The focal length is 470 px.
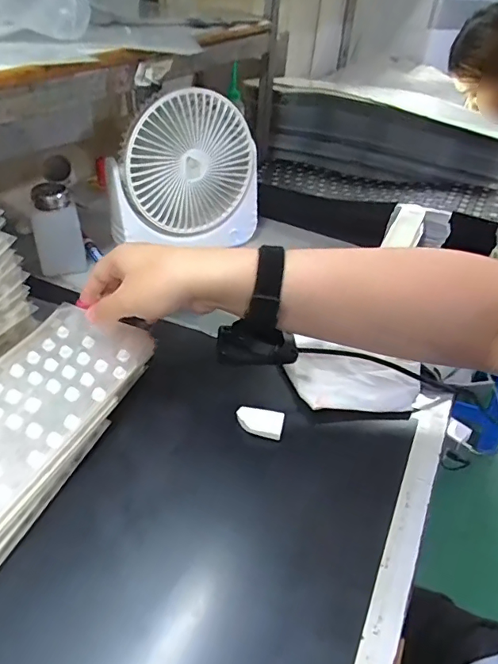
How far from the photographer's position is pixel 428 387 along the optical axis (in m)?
0.46

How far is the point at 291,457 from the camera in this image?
39.4cm

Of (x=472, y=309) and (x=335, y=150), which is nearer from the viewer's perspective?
(x=472, y=309)

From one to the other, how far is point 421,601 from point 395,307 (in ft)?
1.24

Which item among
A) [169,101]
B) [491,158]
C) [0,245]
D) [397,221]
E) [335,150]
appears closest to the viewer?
[0,245]

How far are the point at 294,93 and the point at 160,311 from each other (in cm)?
62.6

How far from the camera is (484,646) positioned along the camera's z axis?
1.595 feet

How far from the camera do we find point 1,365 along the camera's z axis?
410mm

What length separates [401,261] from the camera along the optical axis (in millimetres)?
367

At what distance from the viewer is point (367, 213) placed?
2.265ft

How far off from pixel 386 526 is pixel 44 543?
244 millimetres

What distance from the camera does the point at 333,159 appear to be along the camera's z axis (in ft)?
2.84

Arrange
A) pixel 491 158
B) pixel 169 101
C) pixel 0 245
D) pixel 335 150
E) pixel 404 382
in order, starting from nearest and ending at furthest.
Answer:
pixel 0 245 < pixel 404 382 < pixel 169 101 < pixel 491 158 < pixel 335 150

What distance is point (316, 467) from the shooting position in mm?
390

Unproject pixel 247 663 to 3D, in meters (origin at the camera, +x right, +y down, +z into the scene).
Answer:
(-0.001, 0.194, 0.277)

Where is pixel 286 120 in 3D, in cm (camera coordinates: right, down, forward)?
(6.9, -38.9, 87.0)

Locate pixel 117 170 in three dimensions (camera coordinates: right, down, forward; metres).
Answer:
(-0.150, -0.184, 0.542)

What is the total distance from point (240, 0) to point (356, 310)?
94.9cm

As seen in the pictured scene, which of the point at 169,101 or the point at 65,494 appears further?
the point at 169,101

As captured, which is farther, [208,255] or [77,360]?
[77,360]

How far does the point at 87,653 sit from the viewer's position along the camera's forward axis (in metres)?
0.28

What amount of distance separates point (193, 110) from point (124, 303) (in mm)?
279

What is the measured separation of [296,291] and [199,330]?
18.1 cm
